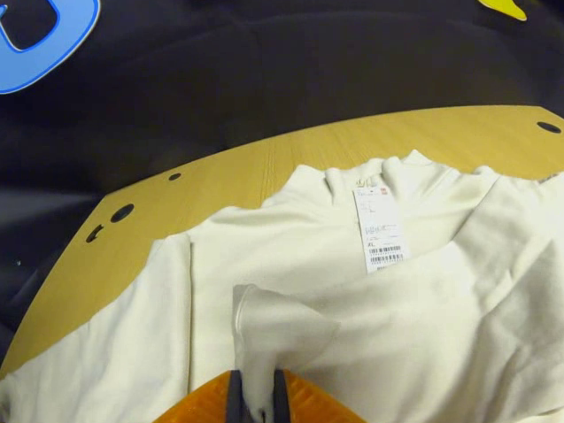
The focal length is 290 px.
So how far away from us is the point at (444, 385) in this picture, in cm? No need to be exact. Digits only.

12

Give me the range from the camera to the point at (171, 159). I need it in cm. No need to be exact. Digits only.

53

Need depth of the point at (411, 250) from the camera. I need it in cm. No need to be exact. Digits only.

22

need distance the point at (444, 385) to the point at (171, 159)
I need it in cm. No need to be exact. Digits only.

57

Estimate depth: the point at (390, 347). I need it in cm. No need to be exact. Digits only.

15

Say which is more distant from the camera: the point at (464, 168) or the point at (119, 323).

point at (464, 168)

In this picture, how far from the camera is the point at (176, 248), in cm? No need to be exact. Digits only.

28

